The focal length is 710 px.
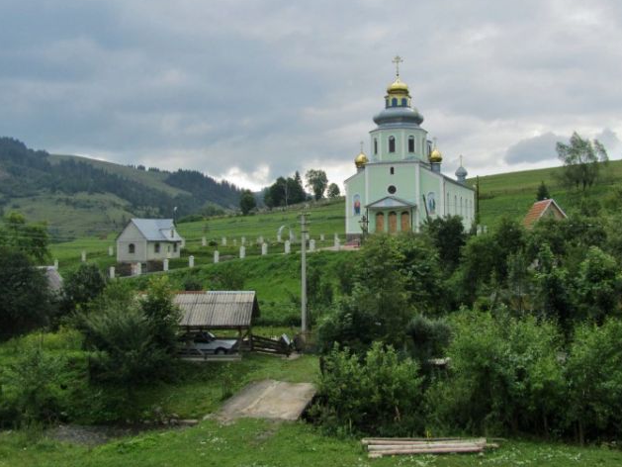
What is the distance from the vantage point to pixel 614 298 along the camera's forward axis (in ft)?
74.2

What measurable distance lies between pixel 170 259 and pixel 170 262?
63 cm

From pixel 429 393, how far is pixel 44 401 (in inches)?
428

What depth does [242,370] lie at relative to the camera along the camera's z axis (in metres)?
23.8

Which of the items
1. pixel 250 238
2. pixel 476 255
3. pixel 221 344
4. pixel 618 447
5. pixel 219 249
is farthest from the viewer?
pixel 250 238

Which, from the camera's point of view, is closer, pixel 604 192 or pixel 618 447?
pixel 618 447

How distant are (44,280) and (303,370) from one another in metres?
13.8

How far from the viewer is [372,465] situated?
13568mm

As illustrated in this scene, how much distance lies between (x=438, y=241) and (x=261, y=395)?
19792 mm

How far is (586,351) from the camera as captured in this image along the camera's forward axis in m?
16.4

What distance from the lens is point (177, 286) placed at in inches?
1567

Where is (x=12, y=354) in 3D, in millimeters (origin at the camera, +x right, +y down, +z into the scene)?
(-10656, 4320, 26152)

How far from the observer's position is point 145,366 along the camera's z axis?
22081 mm

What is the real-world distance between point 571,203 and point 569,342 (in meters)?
41.3

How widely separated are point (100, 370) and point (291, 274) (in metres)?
21.9

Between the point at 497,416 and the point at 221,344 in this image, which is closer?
the point at 497,416

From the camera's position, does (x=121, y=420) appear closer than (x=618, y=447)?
No

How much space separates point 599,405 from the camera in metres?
16.2

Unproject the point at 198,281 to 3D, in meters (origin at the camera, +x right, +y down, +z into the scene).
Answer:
(-6.56, 2.79, 42.05)

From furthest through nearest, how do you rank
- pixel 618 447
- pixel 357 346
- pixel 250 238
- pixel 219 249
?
pixel 250 238 > pixel 219 249 > pixel 357 346 > pixel 618 447

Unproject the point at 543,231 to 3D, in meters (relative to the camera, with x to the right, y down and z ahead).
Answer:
(10.18, -0.10, 30.83)

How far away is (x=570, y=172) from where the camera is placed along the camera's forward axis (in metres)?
64.2

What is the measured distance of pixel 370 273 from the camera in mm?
25347
